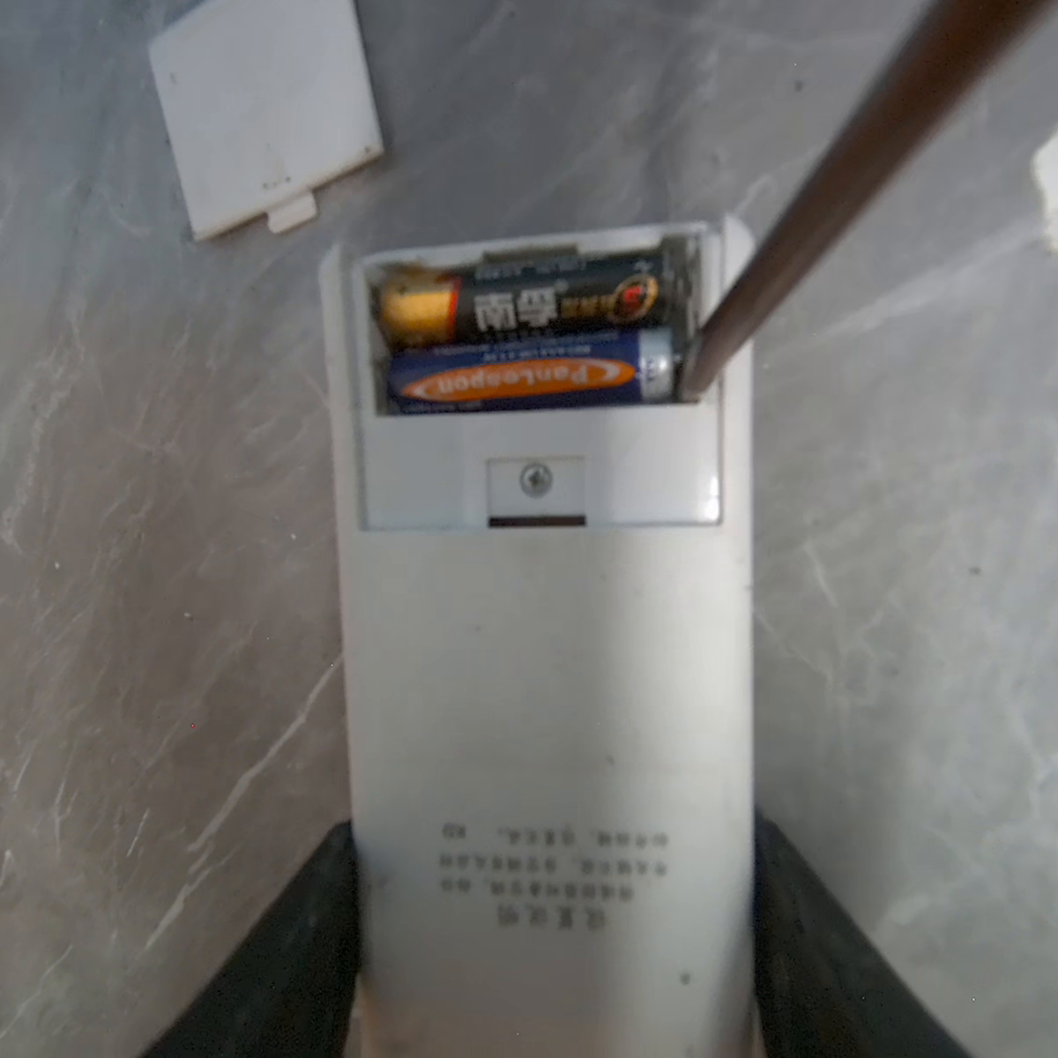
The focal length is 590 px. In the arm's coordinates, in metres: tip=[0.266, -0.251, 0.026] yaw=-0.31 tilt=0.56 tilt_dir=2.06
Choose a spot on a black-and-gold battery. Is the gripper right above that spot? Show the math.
Black-and-gold battery: pixel (556, 292)
Where the gripper would land: (551, 861)
Gap right in the picture: about 0.003 m
Gap up in the picture: about 0.081 m
Picture right, in the arm's axes = (cos(yaw), sin(yaw)) = (cos(-0.31), sin(-0.31)) = (0.952, -0.305)
Picture up, in the arm's axes = (-sin(yaw), cos(yaw)) = (0.305, 0.952)
Move = gap right * picture right + gap up * picture up = 0.003 * (0.952, -0.305) + 0.081 * (0.305, 0.952) = (0.028, 0.076) m
New position = tip + move = (0.266, -0.251) + (0.028, 0.076) = (0.294, -0.175) m
Length of the move = sqrt(0.028^2 + 0.076^2) = 0.081 m
Lined up (within 0.02 m)? 0.081 >= 0.02, so no
